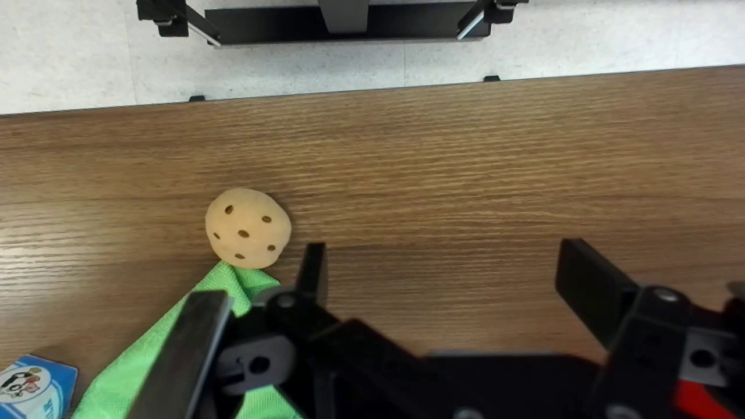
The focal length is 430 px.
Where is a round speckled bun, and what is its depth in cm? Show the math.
Location: (247, 220)
Endpoints: (210, 205), (282, 251)
Apparent size = sqrt((282 - 210)**2 + (251 - 205)**2) = 85 px
True size ~ 5.7 cm
Depth = focal length * true size / apparent size = 430 * 5.7 / 85 = 28.8 cm
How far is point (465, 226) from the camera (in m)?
0.31
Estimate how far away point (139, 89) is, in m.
1.06
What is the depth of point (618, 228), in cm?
30.4
